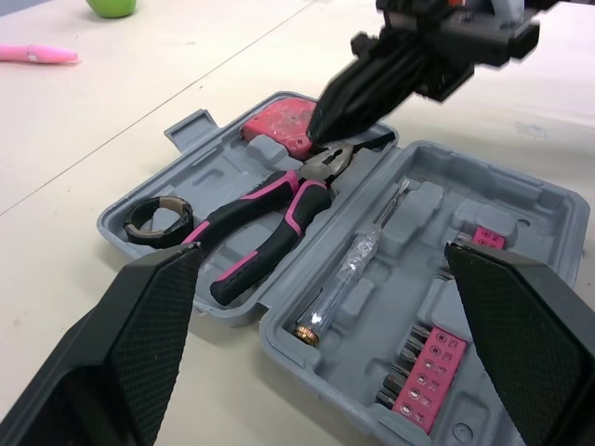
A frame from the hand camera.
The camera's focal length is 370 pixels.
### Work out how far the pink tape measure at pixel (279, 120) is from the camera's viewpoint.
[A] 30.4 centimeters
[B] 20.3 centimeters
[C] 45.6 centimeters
[A] 30.4 centimeters

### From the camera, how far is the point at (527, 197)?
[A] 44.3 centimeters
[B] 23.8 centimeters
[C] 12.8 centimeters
[B] 23.8 centimeters

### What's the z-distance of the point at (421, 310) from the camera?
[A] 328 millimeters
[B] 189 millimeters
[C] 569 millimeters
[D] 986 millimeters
[B] 189 millimeters

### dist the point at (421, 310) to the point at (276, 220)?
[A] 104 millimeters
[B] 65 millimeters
[A] 104 millimeters

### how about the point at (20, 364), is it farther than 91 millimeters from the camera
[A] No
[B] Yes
[B] Yes

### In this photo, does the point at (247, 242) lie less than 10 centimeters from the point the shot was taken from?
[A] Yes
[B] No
[B] No

